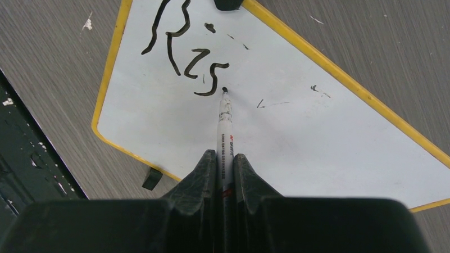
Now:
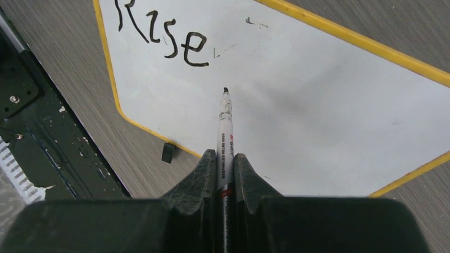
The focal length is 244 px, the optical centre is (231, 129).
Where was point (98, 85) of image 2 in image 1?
[63, 81]
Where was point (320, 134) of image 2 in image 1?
[328, 183]
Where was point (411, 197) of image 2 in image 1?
hidden
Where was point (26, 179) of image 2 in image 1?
out of view
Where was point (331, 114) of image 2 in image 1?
[347, 172]
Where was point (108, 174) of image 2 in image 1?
[72, 190]
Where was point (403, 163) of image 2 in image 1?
hidden
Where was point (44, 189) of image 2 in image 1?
out of view
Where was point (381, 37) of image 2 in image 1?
hidden
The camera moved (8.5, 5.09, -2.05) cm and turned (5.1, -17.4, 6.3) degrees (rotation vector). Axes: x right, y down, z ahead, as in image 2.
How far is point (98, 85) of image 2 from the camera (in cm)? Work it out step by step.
Same point in image 1: (63, 81)
Lens distortion: small
With the camera's turn undone = (63, 81) rotated by (-5.1, 17.4, -6.3) degrees = (154, 121)
Parallax in x = 154 - 98 = 56 px
Pixels from centre = 154 - 231 = -77 px
Depth = (focal length · move right - pixels from centre · move ahead) / parallax = (244 · 8.5 - (-77) · (-2.05)) / 56 = (2074 - 157.85) / 56 = 1916.15 / 56 = 34.2 cm
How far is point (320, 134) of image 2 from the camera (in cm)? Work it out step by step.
Same point in image 1: (328, 183)
Lens distortion: small
With the camera's turn undone = (328, 183) rotated by (-5.1, 17.4, -6.3) degrees = (442, 202)
Parallax in x = 442 - 320 = 122 px
Pixels from centre = 442 - 231 = 211 px
Depth = (focal length · move right - pixels from centre · move ahead) / parallax = (244 · 8.5 - 211 · (-2.05)) / 122 = (2074 - (-432.55)) / 122 = 2506.55 / 122 = 20.5 cm
